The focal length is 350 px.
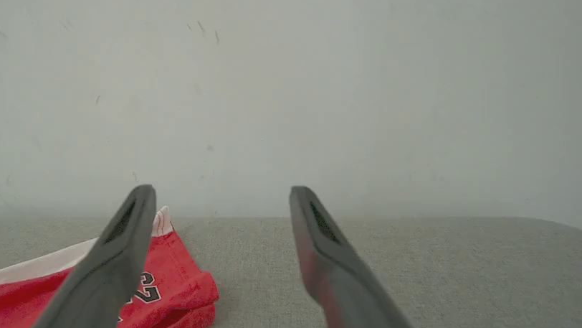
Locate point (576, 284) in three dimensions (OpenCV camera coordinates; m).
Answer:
(0.242, 0.104, 0.332)

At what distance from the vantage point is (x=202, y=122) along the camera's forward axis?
0.467 m

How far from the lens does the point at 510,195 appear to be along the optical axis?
51.4 cm

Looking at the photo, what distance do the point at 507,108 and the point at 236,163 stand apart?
1.107 ft

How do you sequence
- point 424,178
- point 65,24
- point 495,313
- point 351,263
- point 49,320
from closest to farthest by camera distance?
point 49,320
point 351,263
point 495,313
point 65,24
point 424,178

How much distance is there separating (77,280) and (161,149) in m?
0.445

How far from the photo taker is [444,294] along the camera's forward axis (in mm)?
310

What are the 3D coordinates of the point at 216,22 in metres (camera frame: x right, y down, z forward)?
(-0.090, -0.168, 0.414)

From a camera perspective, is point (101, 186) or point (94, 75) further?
point (101, 186)

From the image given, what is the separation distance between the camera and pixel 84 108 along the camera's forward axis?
456mm

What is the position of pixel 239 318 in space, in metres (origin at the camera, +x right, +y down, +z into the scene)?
(-0.041, 0.122, 0.268)

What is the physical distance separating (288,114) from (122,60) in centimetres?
22.8

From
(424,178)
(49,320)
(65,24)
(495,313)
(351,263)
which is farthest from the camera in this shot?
(424,178)

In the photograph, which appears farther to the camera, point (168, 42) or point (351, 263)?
point (168, 42)

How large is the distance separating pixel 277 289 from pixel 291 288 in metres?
0.012

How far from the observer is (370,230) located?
404 mm

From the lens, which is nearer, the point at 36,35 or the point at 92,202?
the point at 36,35

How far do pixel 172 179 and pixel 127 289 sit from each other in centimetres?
45.3

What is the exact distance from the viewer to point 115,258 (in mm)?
72

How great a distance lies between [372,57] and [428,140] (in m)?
0.130

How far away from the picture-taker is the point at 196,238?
1.236ft

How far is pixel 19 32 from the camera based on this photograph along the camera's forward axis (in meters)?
0.411

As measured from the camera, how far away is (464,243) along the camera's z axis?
0.387 meters
